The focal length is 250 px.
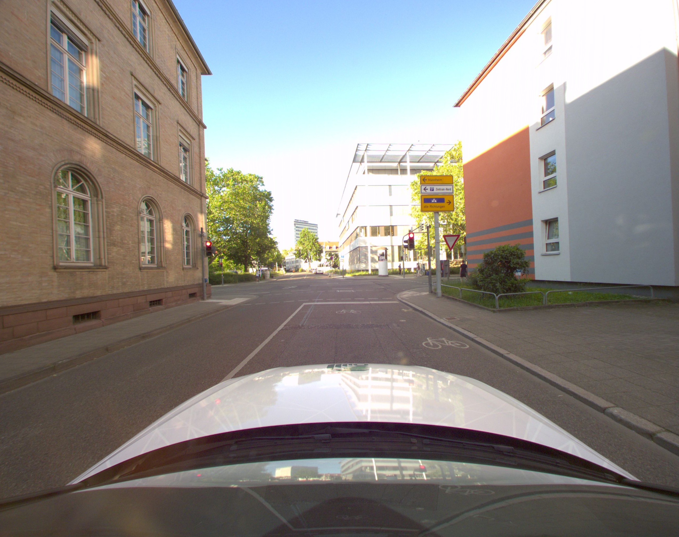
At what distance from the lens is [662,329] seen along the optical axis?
15.9 ft

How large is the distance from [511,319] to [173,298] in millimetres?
12833

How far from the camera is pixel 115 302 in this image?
8107 mm

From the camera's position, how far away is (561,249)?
412 inches

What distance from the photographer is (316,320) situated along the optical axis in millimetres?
7660

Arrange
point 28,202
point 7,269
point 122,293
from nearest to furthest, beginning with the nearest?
point 7,269, point 28,202, point 122,293

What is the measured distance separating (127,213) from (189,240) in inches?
189

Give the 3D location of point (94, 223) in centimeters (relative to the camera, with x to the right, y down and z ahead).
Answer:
(-760, -132, 774)

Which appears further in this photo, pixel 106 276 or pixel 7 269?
pixel 106 276

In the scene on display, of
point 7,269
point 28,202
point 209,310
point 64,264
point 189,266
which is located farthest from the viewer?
point 189,266

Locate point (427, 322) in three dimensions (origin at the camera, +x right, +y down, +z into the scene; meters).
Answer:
(2.35, 1.53, 7.13)

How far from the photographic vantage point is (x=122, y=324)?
7884 millimetres

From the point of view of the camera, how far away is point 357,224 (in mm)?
46972

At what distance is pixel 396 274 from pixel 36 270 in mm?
37325

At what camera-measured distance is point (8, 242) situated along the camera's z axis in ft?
17.7

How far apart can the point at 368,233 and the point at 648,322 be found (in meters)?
38.5

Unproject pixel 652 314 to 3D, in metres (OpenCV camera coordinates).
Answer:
(7.28, 1.11, 6.00)

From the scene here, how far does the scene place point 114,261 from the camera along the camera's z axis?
8.17 meters

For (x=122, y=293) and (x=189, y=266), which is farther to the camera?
(x=189, y=266)

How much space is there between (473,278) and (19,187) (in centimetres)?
1432

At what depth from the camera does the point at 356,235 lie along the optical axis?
171 feet

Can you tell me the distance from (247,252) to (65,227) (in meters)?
37.5

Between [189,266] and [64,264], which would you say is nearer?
[64,264]
